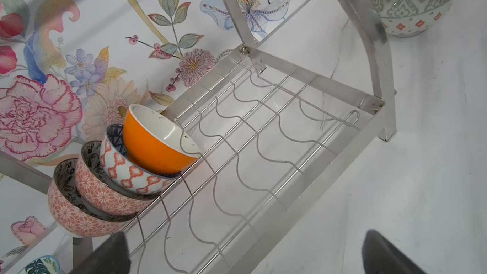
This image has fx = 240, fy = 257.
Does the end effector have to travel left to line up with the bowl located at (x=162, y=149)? yep
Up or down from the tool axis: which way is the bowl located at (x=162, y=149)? down
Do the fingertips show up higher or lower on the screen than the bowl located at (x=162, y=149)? lower
